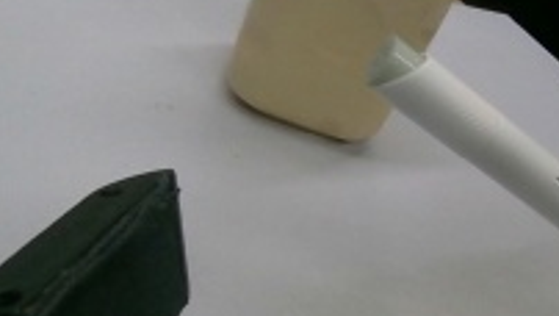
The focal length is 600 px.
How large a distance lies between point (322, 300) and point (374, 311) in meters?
0.022

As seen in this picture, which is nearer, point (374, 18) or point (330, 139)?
point (374, 18)

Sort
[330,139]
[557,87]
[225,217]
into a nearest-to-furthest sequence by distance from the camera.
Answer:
[225,217], [330,139], [557,87]

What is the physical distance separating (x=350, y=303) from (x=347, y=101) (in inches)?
4.00

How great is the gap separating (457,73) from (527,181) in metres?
0.339

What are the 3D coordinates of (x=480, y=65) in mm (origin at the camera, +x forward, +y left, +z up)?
(478, -166, 77)

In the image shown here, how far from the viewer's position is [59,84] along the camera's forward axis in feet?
0.893

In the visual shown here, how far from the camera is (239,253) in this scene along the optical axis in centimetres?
23.1

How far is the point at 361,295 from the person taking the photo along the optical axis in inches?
9.26

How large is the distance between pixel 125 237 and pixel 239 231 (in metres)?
0.164

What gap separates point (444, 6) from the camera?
10.25 inches

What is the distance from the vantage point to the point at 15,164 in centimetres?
23.0

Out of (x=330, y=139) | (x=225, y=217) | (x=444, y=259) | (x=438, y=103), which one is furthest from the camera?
(x=330, y=139)

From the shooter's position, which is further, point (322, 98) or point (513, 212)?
point (513, 212)

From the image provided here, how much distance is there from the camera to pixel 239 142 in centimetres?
28.4

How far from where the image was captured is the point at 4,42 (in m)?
0.282

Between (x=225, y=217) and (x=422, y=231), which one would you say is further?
(x=422, y=231)

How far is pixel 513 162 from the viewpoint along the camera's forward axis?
122 millimetres

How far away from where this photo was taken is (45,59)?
0.283m

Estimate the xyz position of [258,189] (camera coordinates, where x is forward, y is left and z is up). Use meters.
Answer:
(0.263, 0.008, -0.014)

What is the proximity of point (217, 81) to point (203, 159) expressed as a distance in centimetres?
6.3

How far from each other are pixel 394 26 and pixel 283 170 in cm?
8.2

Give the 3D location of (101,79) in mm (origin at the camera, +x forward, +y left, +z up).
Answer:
(284, 77, 35)
